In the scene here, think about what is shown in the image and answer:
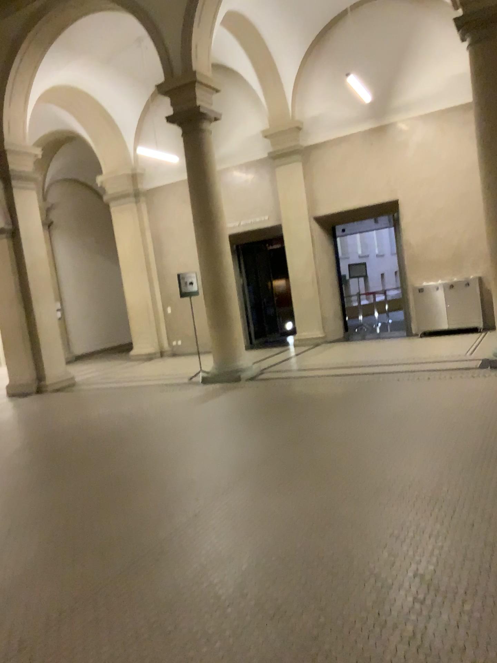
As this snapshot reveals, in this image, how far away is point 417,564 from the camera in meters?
2.62

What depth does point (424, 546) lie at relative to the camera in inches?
109

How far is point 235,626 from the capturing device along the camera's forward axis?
7.66ft

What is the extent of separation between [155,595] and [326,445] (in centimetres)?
223

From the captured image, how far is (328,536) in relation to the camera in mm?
3016

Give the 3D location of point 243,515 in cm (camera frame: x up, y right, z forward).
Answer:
(-118, -2, 343)

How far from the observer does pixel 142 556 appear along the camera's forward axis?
307 cm

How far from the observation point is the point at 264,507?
138 inches

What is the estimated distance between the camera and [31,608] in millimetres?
2701

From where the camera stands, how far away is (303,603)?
2430 mm

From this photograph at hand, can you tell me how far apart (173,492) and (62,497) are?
918 millimetres

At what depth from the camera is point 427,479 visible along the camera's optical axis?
11.8 feet

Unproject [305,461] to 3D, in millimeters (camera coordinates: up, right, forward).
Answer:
(-1057, 449, 4281)

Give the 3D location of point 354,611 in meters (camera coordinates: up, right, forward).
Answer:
(-1.20, 0.45, 2.32)
